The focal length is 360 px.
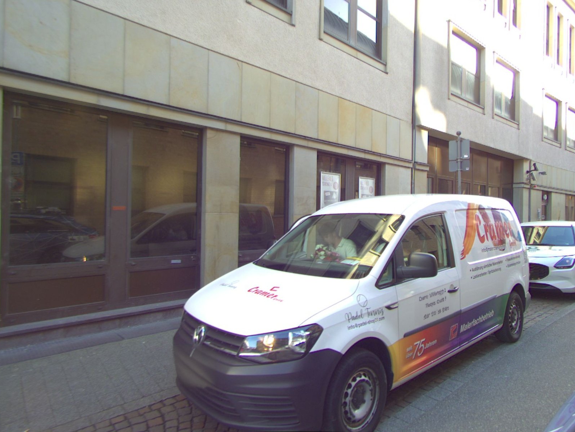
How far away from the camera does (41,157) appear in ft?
14.2

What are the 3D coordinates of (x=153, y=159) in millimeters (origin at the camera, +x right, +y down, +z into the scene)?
(-1909, -773, 5160)

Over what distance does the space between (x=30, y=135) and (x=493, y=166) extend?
14189mm

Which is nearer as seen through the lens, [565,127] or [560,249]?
[560,249]

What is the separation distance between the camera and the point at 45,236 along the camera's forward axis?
4309 mm

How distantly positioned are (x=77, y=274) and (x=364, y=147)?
6087 millimetres

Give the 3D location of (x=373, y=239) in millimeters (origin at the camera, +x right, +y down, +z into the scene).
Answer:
(901, 232, 3663)

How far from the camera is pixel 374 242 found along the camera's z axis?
3.74 metres

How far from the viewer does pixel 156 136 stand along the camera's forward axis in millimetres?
5166

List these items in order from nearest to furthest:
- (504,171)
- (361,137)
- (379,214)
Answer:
(379,214) → (361,137) → (504,171)

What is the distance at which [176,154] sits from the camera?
541 cm

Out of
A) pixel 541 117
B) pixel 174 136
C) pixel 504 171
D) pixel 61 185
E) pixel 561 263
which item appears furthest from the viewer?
pixel 541 117

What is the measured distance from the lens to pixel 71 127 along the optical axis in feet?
14.7

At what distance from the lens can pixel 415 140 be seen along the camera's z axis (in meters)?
9.64

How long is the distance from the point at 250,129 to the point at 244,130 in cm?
12

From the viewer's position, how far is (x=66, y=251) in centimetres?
470

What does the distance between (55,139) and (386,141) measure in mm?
6769

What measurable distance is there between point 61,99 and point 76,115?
0.74 ft

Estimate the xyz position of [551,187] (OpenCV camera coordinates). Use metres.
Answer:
(12.00, -1.24, 15.74)

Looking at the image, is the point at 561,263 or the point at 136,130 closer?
the point at 136,130

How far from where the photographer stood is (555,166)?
16070 mm

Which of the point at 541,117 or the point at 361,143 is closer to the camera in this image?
the point at 361,143

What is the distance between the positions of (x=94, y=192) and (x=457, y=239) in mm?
4374
